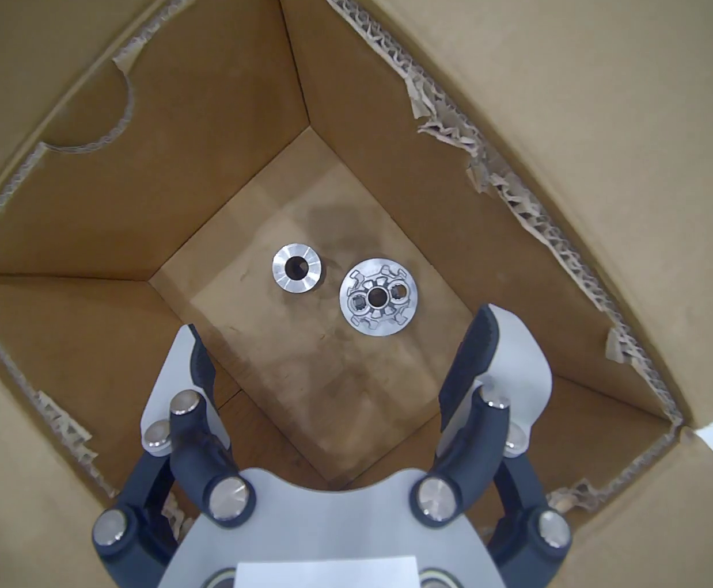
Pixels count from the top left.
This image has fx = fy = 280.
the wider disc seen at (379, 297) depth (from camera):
21.8 centimeters
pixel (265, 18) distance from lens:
14.2 centimeters
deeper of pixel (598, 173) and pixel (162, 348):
Pixel (162, 348)
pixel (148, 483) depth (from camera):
7.1 centimeters
